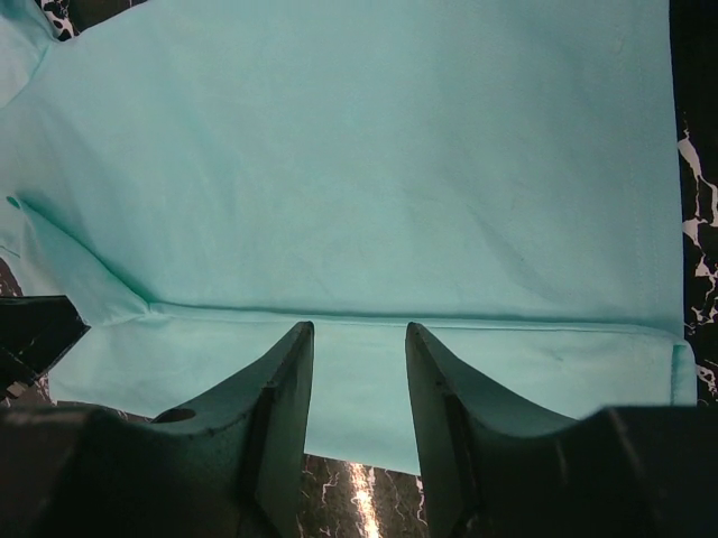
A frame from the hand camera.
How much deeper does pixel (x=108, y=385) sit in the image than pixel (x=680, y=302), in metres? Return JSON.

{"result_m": 0.259}

